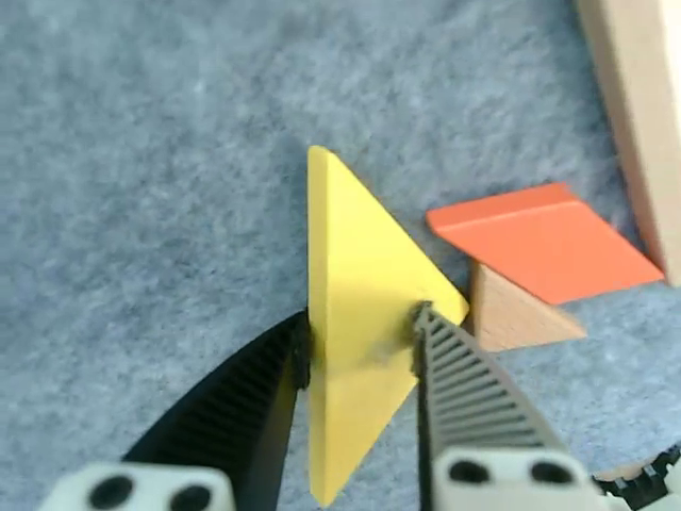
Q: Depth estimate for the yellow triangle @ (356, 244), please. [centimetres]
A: 11.4 cm.
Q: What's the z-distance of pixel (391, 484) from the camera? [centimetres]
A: 19.2 cm.
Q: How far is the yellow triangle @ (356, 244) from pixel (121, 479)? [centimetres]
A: Roughly 6.6 cm in a straight line.
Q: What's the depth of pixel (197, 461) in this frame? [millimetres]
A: 81 mm or so.
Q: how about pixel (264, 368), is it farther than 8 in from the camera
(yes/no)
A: No.
